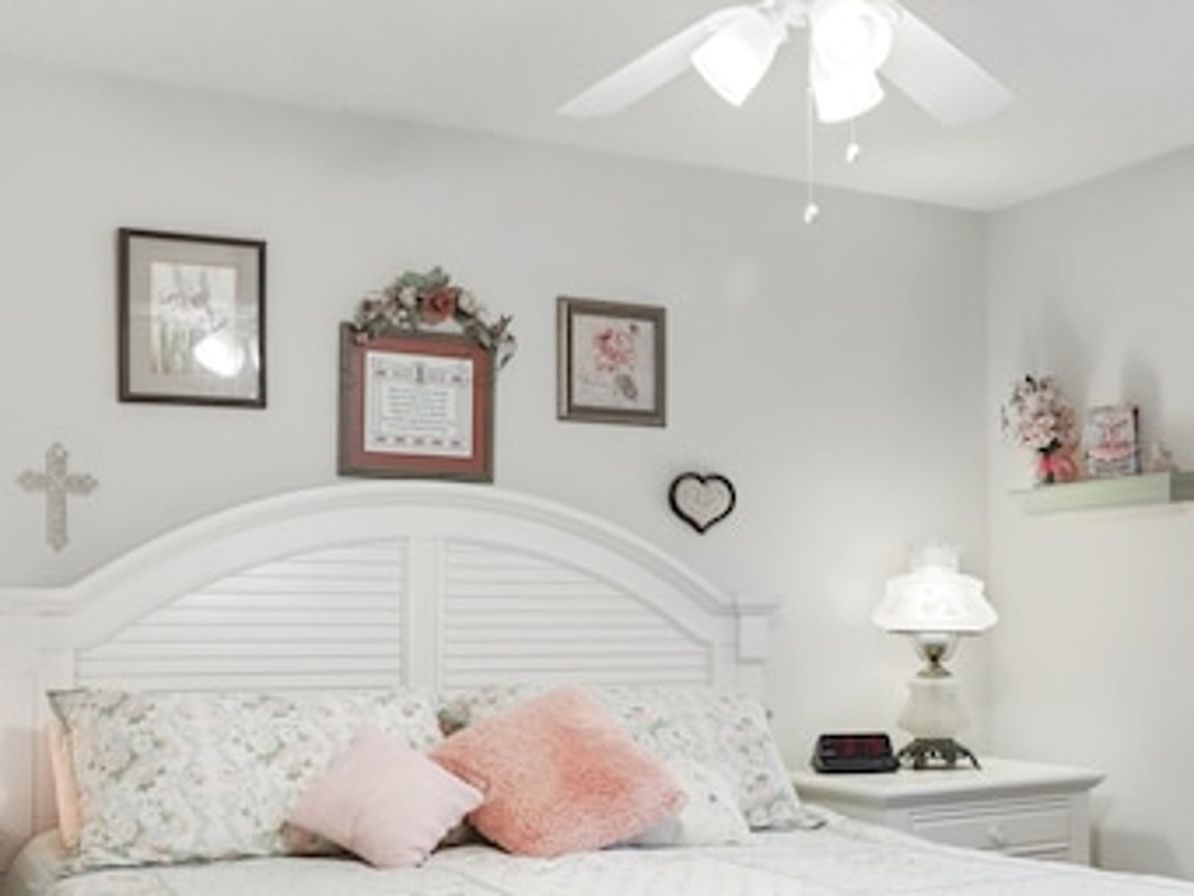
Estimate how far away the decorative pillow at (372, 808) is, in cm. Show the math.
Opposite edges: (325, 765), (440, 846)
Actual size ≈ 28.3 cm
Size in the image = √((440 - 325)² + (846 - 765)²) = 141 px
Focal length ≈ 1500 px
Distance from the camera = focal length · actual size / size in the image = 1500 · 28.3 / 141 = 301.1 cm
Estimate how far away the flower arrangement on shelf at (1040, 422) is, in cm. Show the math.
Opposite edges: (1014, 380), (1075, 479)
Actual size ≈ 34.0 cm
Size in the image = √((1075 - 1014)² + (479 - 380)²) = 116 px
Distance from the camera = focal length · actual size / size in the image = 1500 · 34.0 / 116 = 439.7 cm
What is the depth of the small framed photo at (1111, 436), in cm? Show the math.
Opposite edges: (1111, 403), (1111, 478)
Actual size ≈ 20.6 cm
Size in the image = 478 - 403 = 75 px
Distance from the camera = focal length · actual size / size in the image = 1500 · 20.6 / 75 = 412.0 cm
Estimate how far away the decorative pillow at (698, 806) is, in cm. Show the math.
Opposite edges: (635, 835), (749, 835)
Actual size ≈ 24.8 cm
Size in the image = 749 - 635 = 114 px
Distance from the camera = focal length · actual size / size in the image = 1500 · 24.8 / 114 = 326.3 cm
